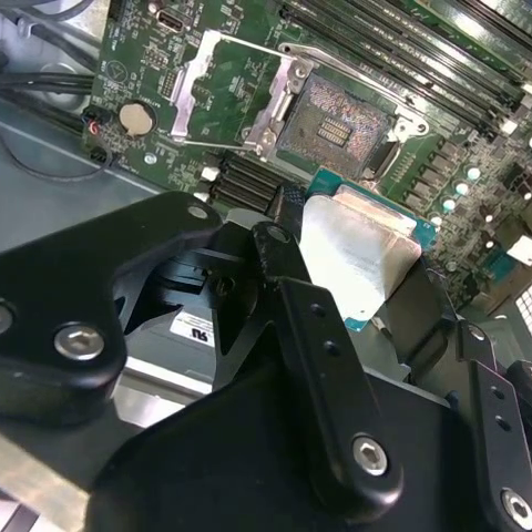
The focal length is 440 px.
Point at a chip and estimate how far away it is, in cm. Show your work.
Pixel: (335, 130)
Edge pixels: (294, 111), (375, 151)
Apparent size = √((375 - 294)² + (151 - 111)²) = 90 px
Physical size ≈ 5.7 cm
Depth = focal length · physical size / apparent size = 440 · 5.7 / 90 = 27.9 cm
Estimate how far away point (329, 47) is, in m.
0.248
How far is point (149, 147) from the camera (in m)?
0.287
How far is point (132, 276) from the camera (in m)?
0.082
